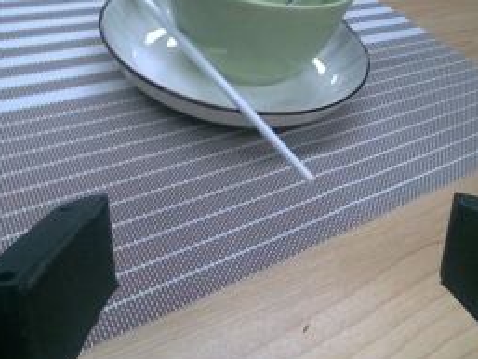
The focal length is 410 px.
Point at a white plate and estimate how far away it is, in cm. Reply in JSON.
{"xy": [317, 93], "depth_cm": 27.5}
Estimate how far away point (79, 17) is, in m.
0.310
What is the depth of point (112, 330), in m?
0.160
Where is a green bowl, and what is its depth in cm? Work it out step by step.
Position in the image: (259, 38)
Edge pixels: (177, 26), (337, 26)
Apparent size = 337 - 177 = 160 px
True size: about 9.5 cm
Depth = focal length * true size / apparent size = 410 * 9.5 / 160 = 24.3 cm
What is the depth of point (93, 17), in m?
0.313
